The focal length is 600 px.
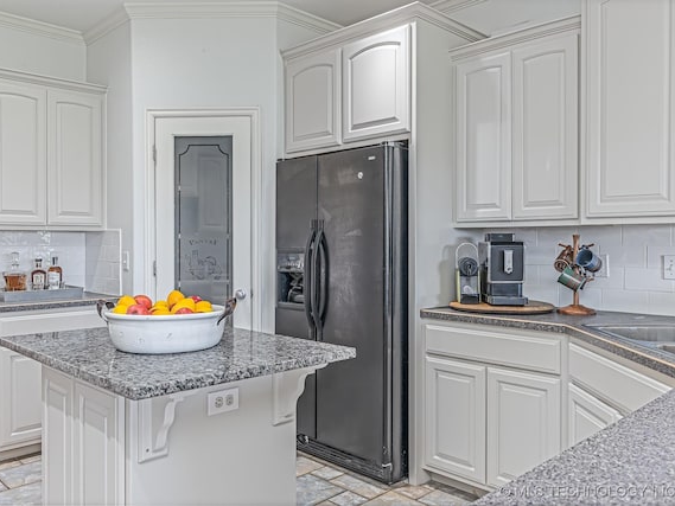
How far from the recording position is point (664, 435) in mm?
982

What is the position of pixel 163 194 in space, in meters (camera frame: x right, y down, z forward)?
(-1.10, -0.37, 3.80)

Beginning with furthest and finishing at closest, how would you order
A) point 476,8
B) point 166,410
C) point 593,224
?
point 476,8
point 593,224
point 166,410

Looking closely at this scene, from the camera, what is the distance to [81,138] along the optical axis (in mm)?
4000

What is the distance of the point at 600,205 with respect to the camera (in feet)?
8.96

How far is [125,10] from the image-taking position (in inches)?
147

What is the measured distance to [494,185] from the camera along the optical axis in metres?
3.15

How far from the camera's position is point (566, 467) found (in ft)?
2.74

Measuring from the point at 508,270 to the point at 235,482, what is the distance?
1699 millimetres

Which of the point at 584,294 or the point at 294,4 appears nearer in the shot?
the point at 584,294

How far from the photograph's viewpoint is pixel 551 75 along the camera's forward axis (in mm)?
2933

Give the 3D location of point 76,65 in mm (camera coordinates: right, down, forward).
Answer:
(-1844, -1325, 4261)

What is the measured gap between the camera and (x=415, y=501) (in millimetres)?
2896

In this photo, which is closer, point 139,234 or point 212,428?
point 212,428

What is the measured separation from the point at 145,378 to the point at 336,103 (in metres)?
2.27

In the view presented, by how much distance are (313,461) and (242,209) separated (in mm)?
1561

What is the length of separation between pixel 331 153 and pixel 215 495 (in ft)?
6.31

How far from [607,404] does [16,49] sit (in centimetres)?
406

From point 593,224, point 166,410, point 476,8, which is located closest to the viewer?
point 166,410

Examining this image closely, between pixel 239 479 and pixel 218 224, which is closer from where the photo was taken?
pixel 239 479

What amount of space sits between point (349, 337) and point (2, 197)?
229 centimetres

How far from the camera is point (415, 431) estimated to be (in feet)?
10.2

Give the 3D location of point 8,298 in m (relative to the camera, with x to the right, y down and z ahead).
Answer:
(-1.97, 0.27, 3.60)
